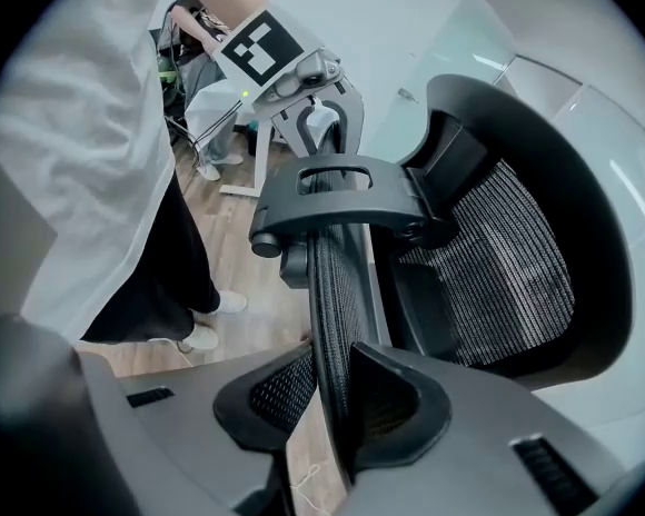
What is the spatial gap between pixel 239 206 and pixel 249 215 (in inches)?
4.33

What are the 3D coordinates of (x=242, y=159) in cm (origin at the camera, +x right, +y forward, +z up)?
(-70.5, 127.9, 85.4)

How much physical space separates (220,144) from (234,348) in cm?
142.4

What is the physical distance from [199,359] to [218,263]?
0.524m

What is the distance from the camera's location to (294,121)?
0.156 metres

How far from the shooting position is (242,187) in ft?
3.632

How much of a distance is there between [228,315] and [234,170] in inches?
44.01

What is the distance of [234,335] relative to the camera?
76.5 cm

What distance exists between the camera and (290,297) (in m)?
0.929

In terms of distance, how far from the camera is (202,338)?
0.675m

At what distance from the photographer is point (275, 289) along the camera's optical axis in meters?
0.921

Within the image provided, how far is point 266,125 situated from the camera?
0.689 m

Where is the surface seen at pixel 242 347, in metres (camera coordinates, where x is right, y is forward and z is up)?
(-0.403, 0.750, -0.447)

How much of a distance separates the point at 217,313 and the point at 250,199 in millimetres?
783

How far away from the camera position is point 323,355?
90 mm

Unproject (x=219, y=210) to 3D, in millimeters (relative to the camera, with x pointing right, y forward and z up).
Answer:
(-701, 1030, 317)

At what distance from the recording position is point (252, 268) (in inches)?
36.88

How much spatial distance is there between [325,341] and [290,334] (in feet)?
2.799
